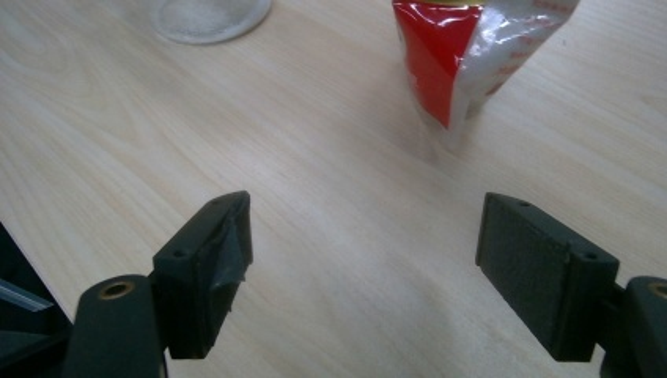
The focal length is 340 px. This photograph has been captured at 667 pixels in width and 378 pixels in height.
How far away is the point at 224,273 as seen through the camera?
77mm

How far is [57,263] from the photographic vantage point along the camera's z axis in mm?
137

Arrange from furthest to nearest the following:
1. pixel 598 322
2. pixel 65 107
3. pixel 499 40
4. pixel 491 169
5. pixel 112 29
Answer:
pixel 112 29 > pixel 65 107 > pixel 491 169 > pixel 499 40 > pixel 598 322

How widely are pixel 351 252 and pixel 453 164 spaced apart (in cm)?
6.4

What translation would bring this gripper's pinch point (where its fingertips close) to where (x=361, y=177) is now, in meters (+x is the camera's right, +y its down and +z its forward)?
(0.004, -0.012, 0.042)

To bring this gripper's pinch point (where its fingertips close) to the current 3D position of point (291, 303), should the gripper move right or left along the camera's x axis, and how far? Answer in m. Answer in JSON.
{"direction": "left", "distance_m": 0.024}

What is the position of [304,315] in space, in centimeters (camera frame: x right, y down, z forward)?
(-1.0, 4.6, 12.4)

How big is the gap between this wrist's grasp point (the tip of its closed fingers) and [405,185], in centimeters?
4.6

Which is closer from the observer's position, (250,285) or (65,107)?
(250,285)

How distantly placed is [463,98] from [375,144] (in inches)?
1.80

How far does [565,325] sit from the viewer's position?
0.217ft

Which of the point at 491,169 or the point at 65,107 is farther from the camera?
the point at 65,107

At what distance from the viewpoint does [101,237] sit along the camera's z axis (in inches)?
5.62

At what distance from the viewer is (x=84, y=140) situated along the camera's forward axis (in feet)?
0.559

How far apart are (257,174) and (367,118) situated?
61 millimetres

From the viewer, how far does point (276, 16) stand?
21.8 centimetres

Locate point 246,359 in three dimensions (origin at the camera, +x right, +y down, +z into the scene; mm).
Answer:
(-30, 59, 117)

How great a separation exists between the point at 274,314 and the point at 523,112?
15.2cm

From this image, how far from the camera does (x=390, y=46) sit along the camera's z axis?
7.88 inches

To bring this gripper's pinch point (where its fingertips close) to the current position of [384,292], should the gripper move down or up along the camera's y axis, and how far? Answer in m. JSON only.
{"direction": "down", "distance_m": 0.032}

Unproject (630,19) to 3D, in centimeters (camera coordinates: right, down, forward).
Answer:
(18.2, -10.3, 20.8)

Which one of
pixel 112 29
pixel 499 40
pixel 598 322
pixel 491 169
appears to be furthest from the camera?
pixel 112 29

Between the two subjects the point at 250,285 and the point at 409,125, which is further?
the point at 409,125

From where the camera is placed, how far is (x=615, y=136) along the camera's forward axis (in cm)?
16.4

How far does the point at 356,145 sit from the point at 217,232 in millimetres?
100

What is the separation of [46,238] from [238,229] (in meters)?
0.112

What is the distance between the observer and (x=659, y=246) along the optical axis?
13.6cm
